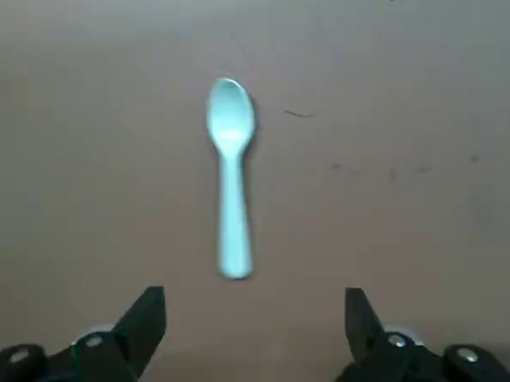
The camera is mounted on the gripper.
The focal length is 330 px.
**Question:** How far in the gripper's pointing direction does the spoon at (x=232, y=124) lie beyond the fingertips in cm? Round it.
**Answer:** It's 10 centimeters.

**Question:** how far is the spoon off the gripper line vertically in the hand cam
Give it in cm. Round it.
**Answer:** Jog 8 centimeters up.

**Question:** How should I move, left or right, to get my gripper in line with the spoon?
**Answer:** Left!

